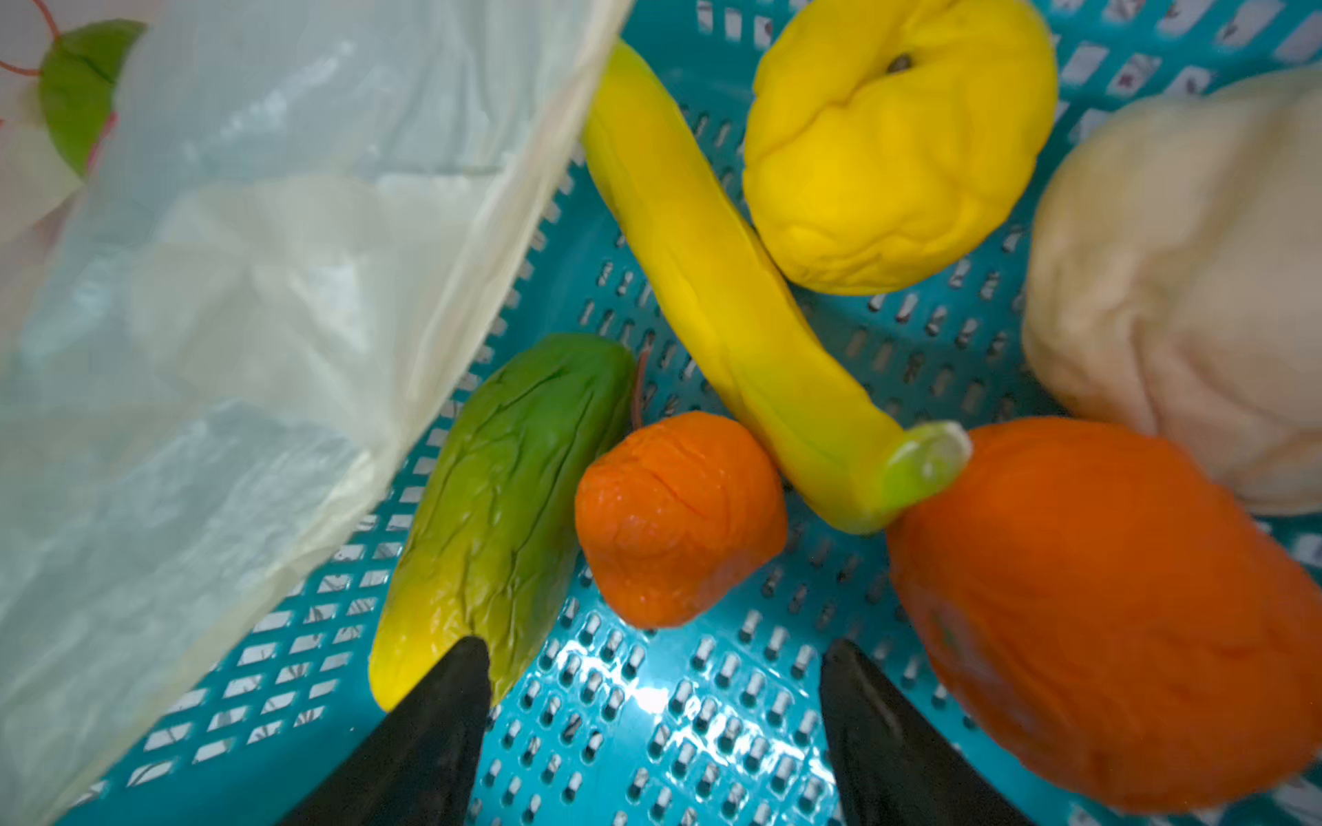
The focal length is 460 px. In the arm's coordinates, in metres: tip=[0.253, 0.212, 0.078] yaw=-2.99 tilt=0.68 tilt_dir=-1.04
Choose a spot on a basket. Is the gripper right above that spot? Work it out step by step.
Basket: at (715, 714)
Going straight down, the gripper lands at: (667, 643)
Error right in the image ≈ 0.002 m
Error up in the image ≈ -0.035 m
Image right, in the arm's axes = (cos(yaw), sin(yaw)) = (cos(-2.99), sin(-2.99)) = (-0.989, -0.151)
Image up, in the arm's axes = (-sin(yaw), cos(yaw)) = (0.151, -0.989)
Move = error right × image right + error up × image up = 0.002 × (-0.989, -0.151) + (-0.035) × (0.151, -0.989) = (-0.007, 0.034) m
New position = tip + move = (0.253, 0.212) + (-0.007, 0.034) = (0.246, 0.246) m
Distance to move = √((-0.007)² + 0.034²) = 0.035 m
Lined up (within 0.02 m)? 0.035 ≥ 0.02, so no
